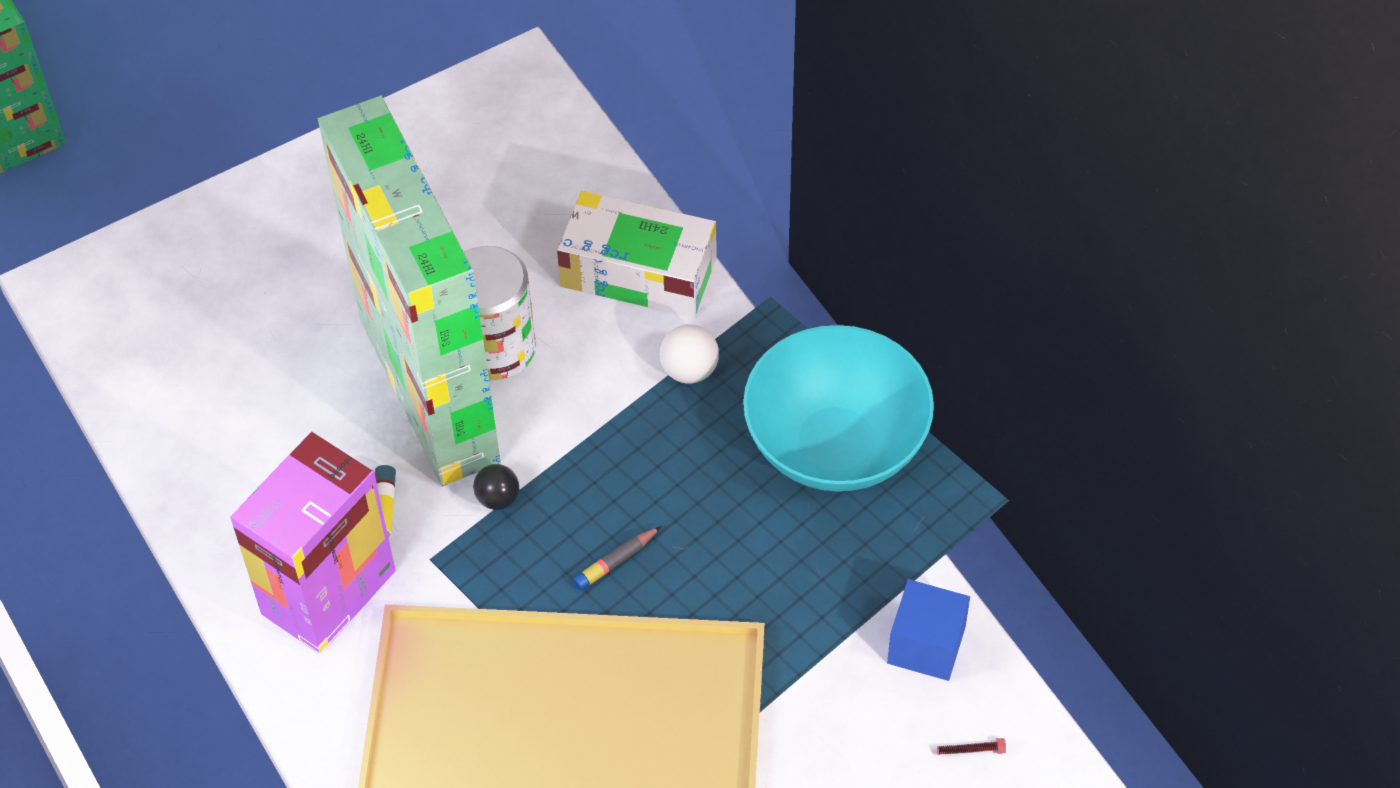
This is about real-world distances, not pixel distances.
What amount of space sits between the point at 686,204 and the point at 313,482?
4.017 feet

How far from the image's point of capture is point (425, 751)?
2108 millimetres

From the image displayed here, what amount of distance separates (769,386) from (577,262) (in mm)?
214

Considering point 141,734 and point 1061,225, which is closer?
point 1061,225

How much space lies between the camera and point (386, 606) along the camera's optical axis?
2.172m

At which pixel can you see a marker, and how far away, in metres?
[613,559], 2.195 metres

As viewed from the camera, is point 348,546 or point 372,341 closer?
point 348,546

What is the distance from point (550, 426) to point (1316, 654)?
29.20 inches

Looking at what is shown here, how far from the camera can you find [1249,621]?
2484mm

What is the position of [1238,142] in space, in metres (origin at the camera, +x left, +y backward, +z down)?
(-0.437, -2.096, -0.204)

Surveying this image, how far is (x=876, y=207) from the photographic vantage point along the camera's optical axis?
2.834 metres

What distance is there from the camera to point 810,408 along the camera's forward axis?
2.286 m

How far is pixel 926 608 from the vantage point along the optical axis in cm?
211.9

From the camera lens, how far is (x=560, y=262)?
233.6 centimetres

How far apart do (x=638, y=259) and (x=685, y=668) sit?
0.388m

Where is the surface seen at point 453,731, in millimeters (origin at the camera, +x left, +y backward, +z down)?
(202, -2118, 277)

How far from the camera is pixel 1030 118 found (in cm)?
240.6

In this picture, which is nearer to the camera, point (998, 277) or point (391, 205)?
point (391, 205)

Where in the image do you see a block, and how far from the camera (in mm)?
(928,629), 2108 mm
